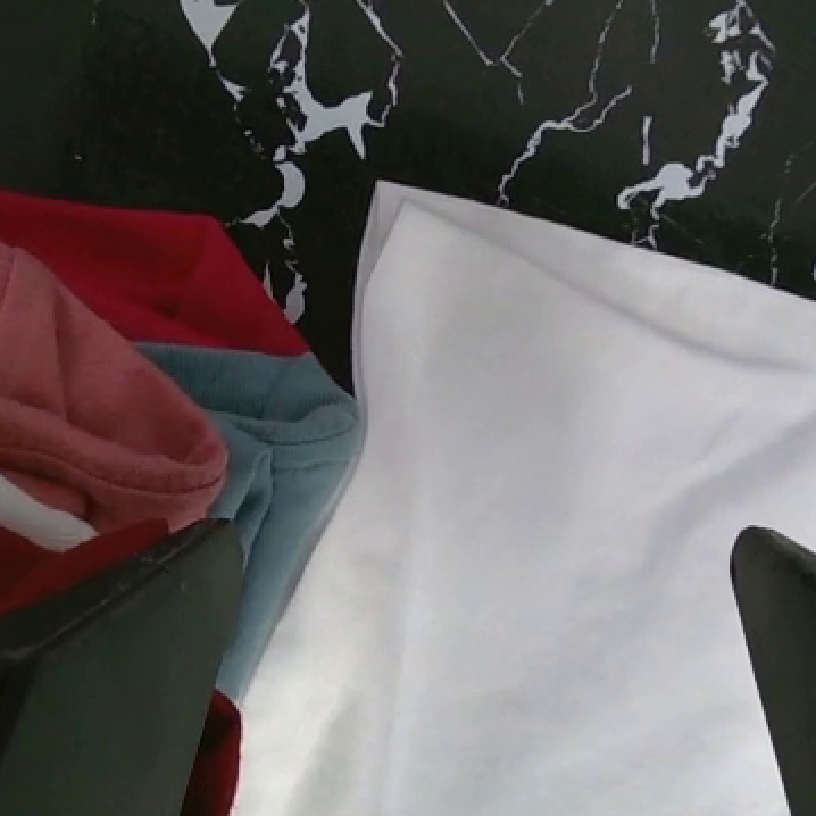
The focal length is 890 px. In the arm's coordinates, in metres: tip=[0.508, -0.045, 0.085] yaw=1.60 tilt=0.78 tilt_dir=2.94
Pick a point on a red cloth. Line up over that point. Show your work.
Red cloth: at (162, 273)
Going straight down, the gripper lands at: (427, 483)
Offset right in the image ≈ -0.059 m
Offset up in the image ≈ 0.049 m
Image right, in the arm's axes = (cos(yaw), sin(yaw)) = (cos(1.60), sin(1.60)) = (-0.029, 1.000)
Image up, in the arm's axes = (-sin(yaw), cos(yaw)) = (-1.000, -0.029)
Move = offset right · image right + offset up · image up = -0.059 · (-0.029, 1.000) + 0.049 · (-1.000, -0.029) = (-0.047, -0.060) m
New position = tip + move = (0.508, -0.045) + (-0.047, -0.060) = (0.461, -0.105) m
Distance to move = √((-0.047)² + (-0.060)²) = 0.076 m
Lined up already (within 0.02 m)? 0.076 ≥ 0.02, so no
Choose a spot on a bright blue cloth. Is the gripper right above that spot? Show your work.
Bright blue cloth: at (289, 421)
Going straight down, the gripper lands at: (427, 483)
Offset right in the image ≈ -0.032 m
Offset up in the image ≈ 0.019 m
Image right, in the arm's axes = (cos(yaw), sin(yaw)) = (cos(1.60), sin(1.60)) = (-0.029, 1.000)
Image up, in the arm's axes = (-sin(yaw), cos(yaw)) = (-1.000, -0.029)
Move = offset right · image right + offset up · image up = -0.032 · (-0.029, 1.000) + 0.019 · (-1.000, -0.029) = (-0.018, -0.033) m
New position = tip + move = (0.508, -0.045) + (-0.018, -0.033) = (0.490, -0.078) m
Distance to move = √((-0.018)² + (-0.033)²) = 0.038 m
Lined up (within 0.02 m)? 0.038 ≥ 0.02, so no
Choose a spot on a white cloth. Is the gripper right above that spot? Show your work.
White cloth: at (510, 767)
Going straight down, the gripper lands at: (427, 483)
Offset right in the image ≈ 0.022 m
Offset up in the image ≈ -0.077 m
Image right, in the arm's axes = (cos(yaw), sin(yaw)) = (cos(1.60), sin(1.60)) = (-0.029, 1.000)
Image up, in the arm's axes = (-sin(yaw), cos(yaw)) = (-1.000, -0.029)
Move = offset right · image right + offset up · image up = 0.022 · (-0.029, 1.000) + (-0.077) · (-1.000, -0.029) = (0.076, 0.024) m
New position = tip + move = (0.508, -0.045) + (0.076, 0.024) = (0.584, -0.021) m
Distance to move = √(0.076² + 0.024²) = 0.080 m
Lined up (within 0.02 m)? 0.080 ≥ 0.02, so no
